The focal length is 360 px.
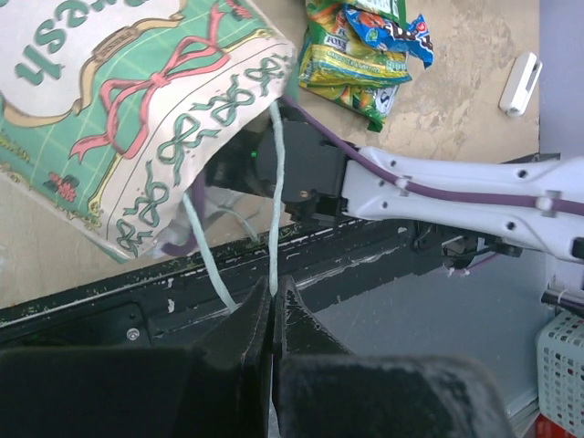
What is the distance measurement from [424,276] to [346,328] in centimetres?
16.5

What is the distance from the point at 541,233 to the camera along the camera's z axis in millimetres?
221

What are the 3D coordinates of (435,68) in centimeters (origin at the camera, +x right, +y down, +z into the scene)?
(21.3, -23.4, 53.9)

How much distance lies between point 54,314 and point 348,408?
0.428m

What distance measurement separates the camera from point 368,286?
0.536 m

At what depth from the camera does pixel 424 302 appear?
598mm

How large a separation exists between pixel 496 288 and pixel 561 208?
538 millimetres

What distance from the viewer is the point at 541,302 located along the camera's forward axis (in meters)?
0.762

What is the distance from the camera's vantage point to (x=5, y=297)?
342 millimetres

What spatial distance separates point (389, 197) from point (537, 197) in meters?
0.099

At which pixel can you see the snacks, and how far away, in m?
(351, 55), 0.398 m

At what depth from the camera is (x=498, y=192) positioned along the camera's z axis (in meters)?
0.237

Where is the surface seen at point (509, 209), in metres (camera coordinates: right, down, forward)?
(0.142, -0.008, 0.234)

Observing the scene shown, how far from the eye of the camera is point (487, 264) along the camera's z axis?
65.7 centimetres

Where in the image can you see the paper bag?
[138, 128]

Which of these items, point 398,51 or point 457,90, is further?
point 457,90

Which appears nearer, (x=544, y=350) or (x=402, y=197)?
(x=402, y=197)

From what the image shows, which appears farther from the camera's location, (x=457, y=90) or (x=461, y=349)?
(x=461, y=349)

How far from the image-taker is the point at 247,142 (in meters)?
0.256
